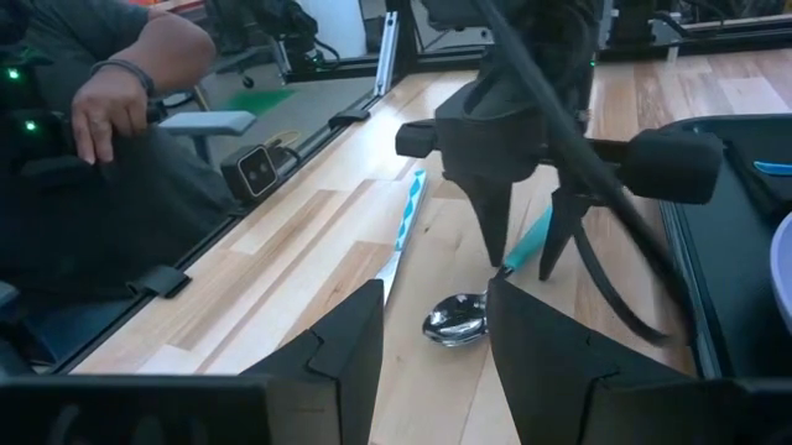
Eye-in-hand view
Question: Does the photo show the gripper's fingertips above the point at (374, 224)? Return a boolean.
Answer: False.

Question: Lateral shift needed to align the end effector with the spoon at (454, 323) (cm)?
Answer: Close to 2.4 centimeters to the right.

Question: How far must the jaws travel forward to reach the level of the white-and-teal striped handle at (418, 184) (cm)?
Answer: 28.4 centimeters along the approach axis.

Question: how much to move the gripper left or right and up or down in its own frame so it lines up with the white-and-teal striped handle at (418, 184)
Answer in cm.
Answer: Move the gripper 1.0 centimeters to the right and 4.3 centimeters down.

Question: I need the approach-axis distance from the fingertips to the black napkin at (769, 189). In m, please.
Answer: The black napkin at (769, 189) is 0.191 meters ahead.

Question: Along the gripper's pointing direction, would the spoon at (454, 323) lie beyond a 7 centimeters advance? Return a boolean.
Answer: true

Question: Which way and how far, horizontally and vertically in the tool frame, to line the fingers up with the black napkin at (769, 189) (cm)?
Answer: To line the gripper up with the black napkin at (769, 189) in its own frame, it should move 26.5 centimeters to the right and 2.2 centimeters down.

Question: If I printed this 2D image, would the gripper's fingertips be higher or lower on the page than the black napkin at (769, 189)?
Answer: In the 2D image, the gripper's fingertips appear lower than the black napkin at (769, 189).

